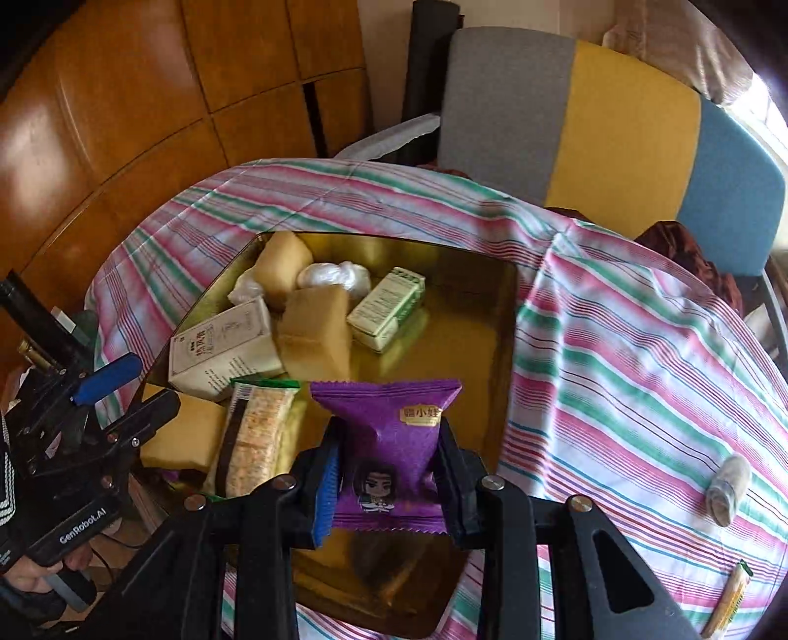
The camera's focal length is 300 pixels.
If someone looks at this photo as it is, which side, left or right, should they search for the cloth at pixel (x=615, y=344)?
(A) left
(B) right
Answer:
B
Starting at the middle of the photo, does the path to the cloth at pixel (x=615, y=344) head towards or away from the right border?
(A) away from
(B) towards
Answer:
B
